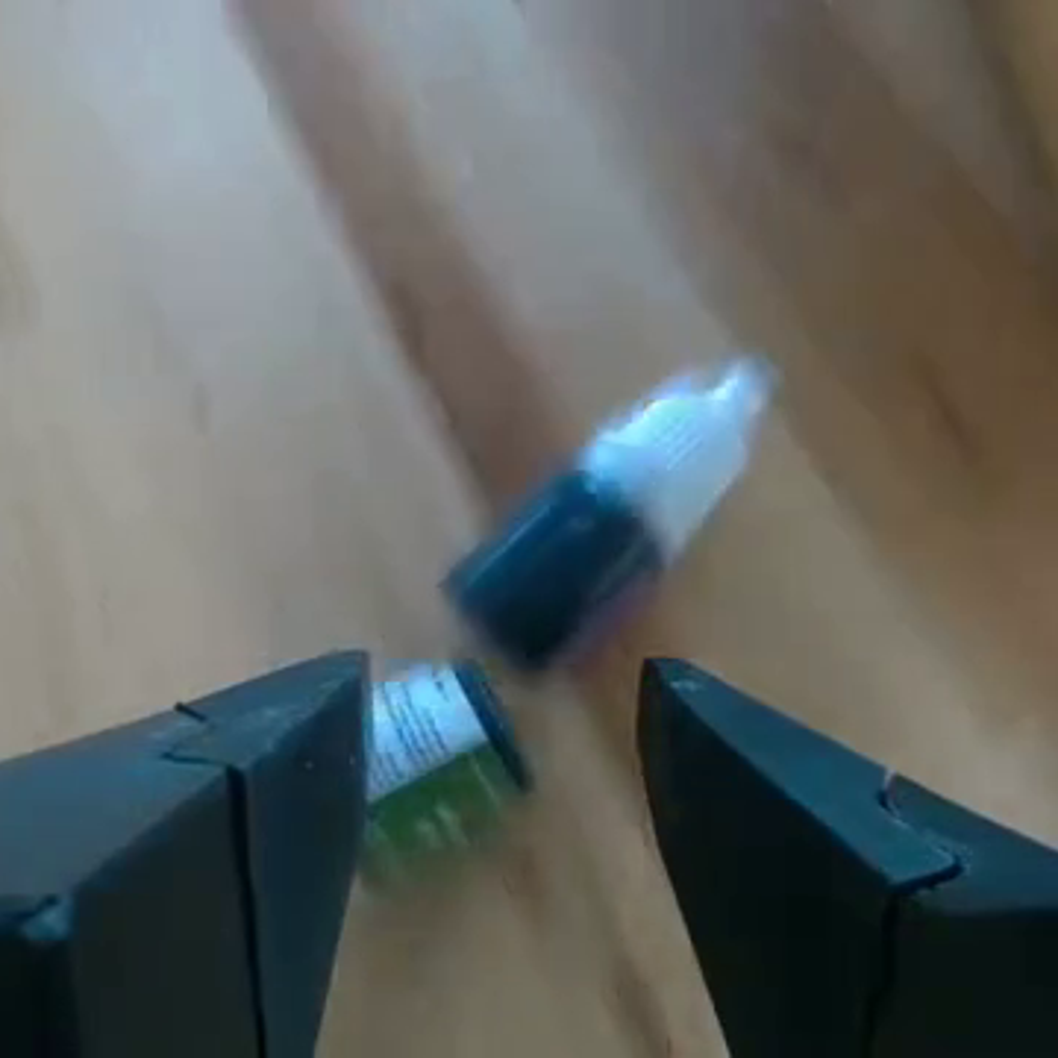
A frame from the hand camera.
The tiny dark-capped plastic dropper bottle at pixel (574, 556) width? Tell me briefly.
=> 1.7 cm
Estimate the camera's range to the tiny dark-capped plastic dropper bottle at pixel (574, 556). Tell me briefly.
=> It's roughly 11.1 cm from the lens.
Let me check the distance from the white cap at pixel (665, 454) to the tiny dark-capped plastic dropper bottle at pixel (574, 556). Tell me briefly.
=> approx 1.8 cm
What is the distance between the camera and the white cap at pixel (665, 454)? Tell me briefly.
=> 11.7 cm from the camera.
